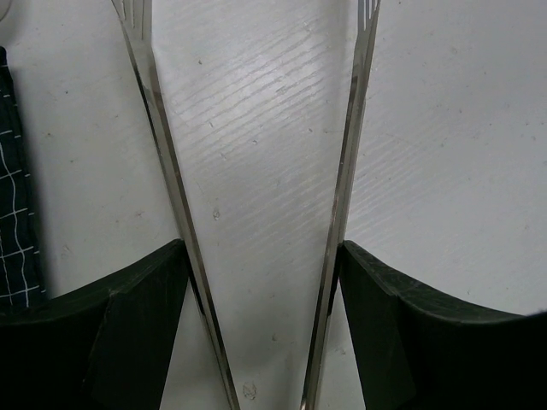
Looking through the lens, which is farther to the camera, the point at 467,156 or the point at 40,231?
the point at 467,156

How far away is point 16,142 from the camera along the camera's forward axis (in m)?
0.136

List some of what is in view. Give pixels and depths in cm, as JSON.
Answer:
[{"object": "dark checked mat", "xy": [17, 214], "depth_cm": 13.5}]

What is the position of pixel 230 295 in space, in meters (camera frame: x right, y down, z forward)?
(-0.021, 0.039, 0.153)

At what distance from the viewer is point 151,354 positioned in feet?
0.337

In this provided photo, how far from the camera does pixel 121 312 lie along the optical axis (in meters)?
0.083

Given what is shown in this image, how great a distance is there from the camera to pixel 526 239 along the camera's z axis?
6.60 inches

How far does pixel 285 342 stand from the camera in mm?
155

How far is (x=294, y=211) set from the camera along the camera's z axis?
0.157m

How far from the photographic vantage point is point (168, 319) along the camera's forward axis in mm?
118

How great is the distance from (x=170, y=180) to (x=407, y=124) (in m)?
0.116

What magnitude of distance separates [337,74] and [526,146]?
104 millimetres

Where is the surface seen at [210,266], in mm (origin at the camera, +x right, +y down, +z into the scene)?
(-30, 26, 152)

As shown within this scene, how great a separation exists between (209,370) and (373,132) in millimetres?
135

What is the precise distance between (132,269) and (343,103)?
11.8cm

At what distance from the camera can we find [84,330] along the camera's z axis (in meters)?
0.067
